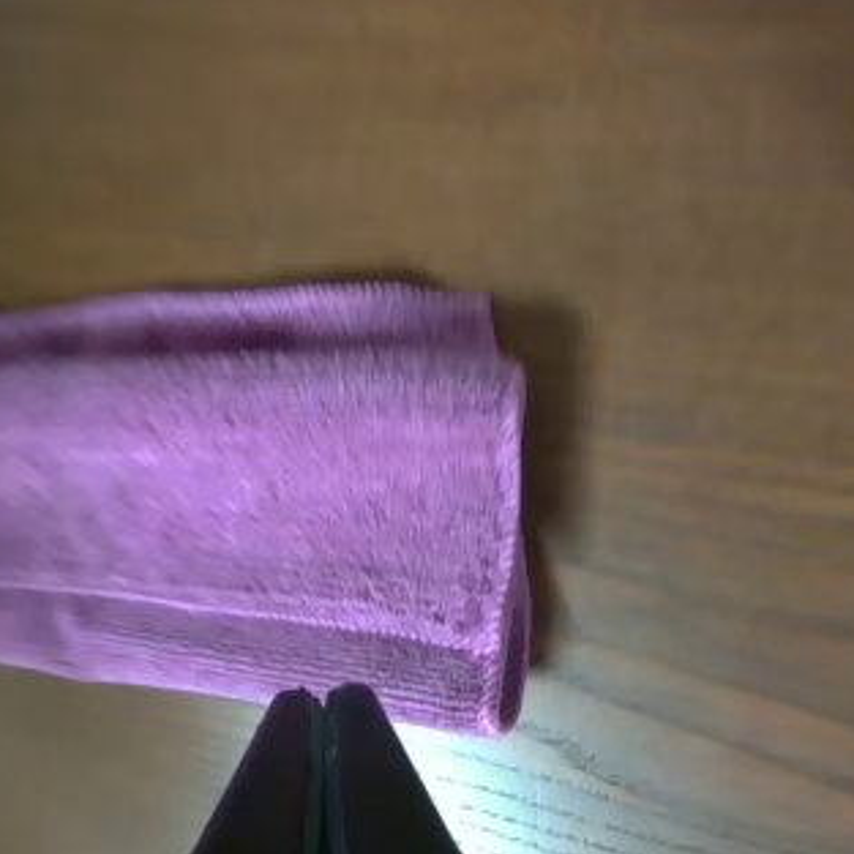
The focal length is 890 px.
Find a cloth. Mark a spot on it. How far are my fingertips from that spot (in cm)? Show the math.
Where the fingertips would meet: pixel (309, 755), depth ≈ 9.5 cm
Cloth: pixel (151, 489), depth ≈ 26.1 cm
Forward = object depth - fingertip depth = 26.1 - 9.5 = 16.6 cm
Right of the fingertips ≈ -4.7 cm
Down from the fingertips ≈ -1.7 cm
Distance = √(forward² + right² + down²) = √(16.6² + (-4.7)² + (-1.7)²) = 17.3 cm
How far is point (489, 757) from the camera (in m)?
0.24
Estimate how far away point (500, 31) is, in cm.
22.6
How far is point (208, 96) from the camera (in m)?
0.27
